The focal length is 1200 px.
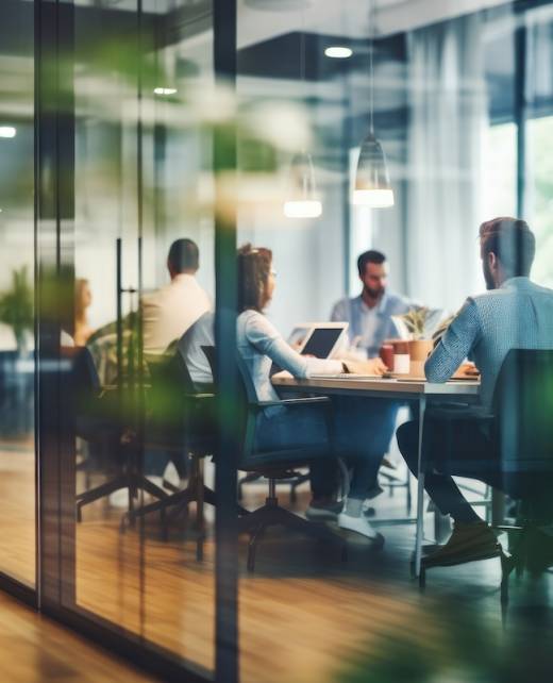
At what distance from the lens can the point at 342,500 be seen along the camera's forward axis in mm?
4895

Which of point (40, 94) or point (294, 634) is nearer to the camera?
point (294, 634)

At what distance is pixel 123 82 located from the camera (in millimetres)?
3818

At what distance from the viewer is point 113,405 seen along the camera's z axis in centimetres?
395

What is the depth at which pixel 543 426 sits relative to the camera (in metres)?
2.60

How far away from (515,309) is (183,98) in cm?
113

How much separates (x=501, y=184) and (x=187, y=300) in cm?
108

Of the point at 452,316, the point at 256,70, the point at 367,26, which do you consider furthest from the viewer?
the point at 367,26

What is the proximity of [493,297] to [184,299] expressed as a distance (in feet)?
3.10

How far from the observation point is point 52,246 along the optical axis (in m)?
4.57

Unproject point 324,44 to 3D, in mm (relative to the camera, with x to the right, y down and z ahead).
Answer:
(376, -2308, 9297)

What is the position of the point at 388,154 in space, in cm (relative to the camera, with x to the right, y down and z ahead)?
(78, -130, 833)

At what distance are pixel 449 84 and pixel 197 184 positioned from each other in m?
0.85

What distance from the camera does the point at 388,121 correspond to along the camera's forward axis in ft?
28.8

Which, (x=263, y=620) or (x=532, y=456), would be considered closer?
(x=532, y=456)

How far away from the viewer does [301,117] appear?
30.2ft

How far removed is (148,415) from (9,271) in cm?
160

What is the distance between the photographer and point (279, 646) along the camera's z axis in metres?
3.28

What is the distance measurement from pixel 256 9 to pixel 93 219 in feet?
5.15

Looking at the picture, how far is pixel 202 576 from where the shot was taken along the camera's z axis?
3297 mm

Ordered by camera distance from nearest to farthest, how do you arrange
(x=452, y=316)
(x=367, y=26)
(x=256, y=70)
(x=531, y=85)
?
(x=531, y=85) < (x=452, y=316) < (x=256, y=70) < (x=367, y=26)

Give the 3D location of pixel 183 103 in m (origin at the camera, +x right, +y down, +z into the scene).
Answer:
(-0.26, -0.66, 3.31)
